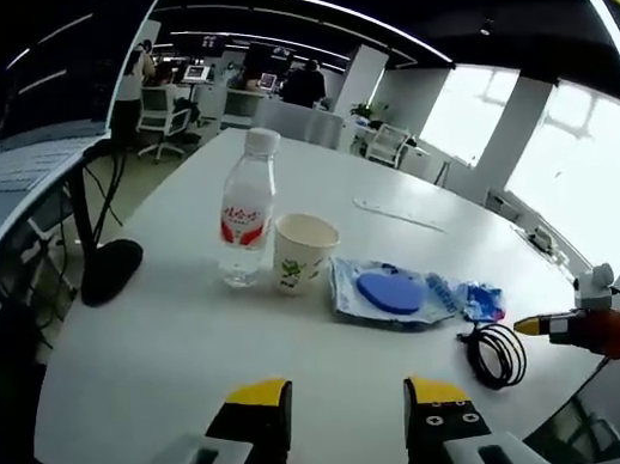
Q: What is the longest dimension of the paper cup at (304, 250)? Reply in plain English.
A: It measures roughly 0.092 m.
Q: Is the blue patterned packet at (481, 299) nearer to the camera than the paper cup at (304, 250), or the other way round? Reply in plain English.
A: The paper cup, I think.
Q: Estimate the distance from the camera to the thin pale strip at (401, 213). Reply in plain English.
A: Approximately 0.685 m.
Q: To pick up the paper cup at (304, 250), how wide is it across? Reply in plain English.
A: 0.060 m
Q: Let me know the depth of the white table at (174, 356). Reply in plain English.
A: About 0.183 m.
